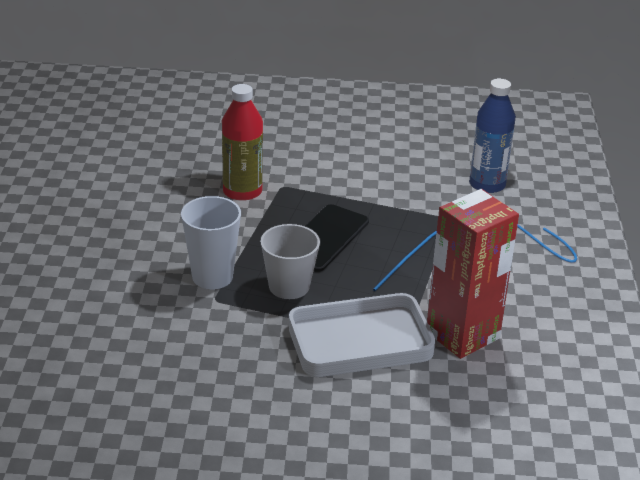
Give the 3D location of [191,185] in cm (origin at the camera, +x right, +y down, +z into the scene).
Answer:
(-19.9, -8.5, 190.9)

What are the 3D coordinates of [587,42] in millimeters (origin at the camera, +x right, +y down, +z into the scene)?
(873, -645, 4017)

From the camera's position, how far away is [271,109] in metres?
2.107

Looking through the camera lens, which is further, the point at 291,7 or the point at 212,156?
the point at 291,7

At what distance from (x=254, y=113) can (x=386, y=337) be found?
41.1 centimetres

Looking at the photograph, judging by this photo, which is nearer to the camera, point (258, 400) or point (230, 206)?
point (258, 400)

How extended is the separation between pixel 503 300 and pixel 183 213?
0.441 meters

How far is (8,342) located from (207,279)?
278 millimetres

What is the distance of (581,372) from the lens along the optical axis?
5.206ft

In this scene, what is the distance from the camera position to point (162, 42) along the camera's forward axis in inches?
154.29

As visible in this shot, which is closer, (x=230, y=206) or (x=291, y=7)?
(x=230, y=206)

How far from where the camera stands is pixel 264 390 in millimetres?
1540

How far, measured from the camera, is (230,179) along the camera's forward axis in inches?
73.36

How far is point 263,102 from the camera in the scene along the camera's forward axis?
2.125 m

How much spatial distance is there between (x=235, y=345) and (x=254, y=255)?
19.8 centimetres

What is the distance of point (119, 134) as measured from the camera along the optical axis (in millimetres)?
2024

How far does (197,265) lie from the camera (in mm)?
1678
